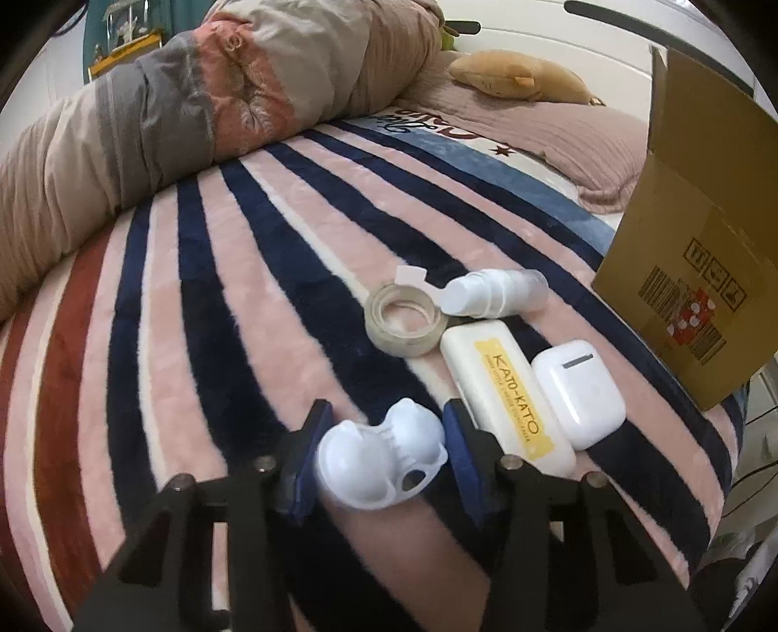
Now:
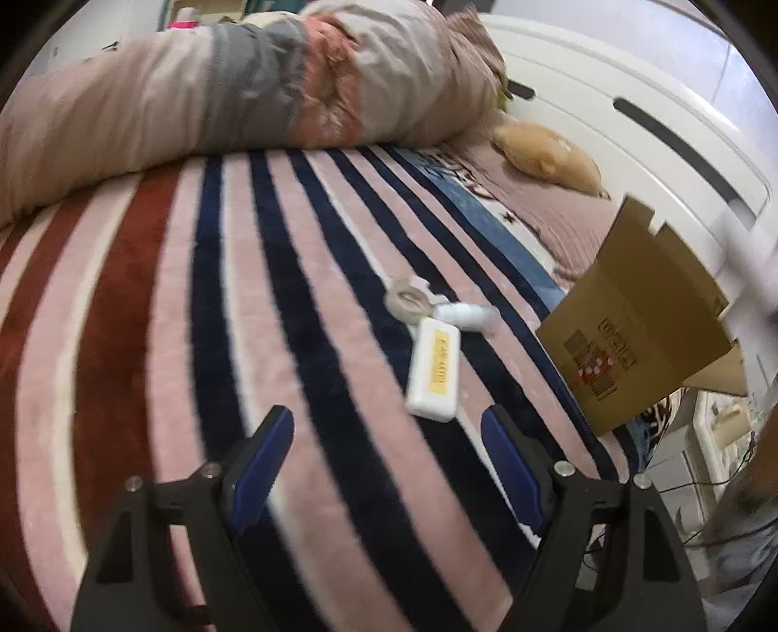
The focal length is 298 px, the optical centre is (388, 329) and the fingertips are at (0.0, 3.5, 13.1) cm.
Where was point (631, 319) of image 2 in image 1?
[729, 232]
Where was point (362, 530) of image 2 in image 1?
out of view
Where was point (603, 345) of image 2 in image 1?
[697, 282]
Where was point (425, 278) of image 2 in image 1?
[416, 263]
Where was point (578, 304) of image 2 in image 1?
[643, 229]
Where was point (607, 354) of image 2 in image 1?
[705, 294]
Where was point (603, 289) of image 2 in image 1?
[677, 197]
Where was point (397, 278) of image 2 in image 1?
[368, 272]
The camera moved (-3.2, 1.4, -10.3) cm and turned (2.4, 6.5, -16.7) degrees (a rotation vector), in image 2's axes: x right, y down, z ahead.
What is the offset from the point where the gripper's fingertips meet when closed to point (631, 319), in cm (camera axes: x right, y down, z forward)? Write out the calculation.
In image 1: (729, 232)
Lens distortion: too large to triangulate
Depth ≈ 18.9 cm
Right of the camera ≈ 20.5 cm
Down from the camera ≈ -0.8 cm
From the fingertips = (right, down, depth) - fingertips = (20.5, -0.8, 18.9) - (0.0, 3.5, 13.1) = (20.5, -4.3, 5.8) cm
Between the fingers? no
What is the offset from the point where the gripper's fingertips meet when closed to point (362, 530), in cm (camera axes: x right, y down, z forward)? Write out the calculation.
In image 1: out of view, so can't triangulate
Depth ≈ 14.1 cm
Right of the camera ≈ -1.5 cm
Down from the camera ≈ 11.5 cm
From the fingertips = (right, down, depth) - fingertips = (-1.5, 11.5, 14.1) - (0.0, 3.5, 13.1) = (-1.5, 8.0, 1.0) cm
Between the fingers? no
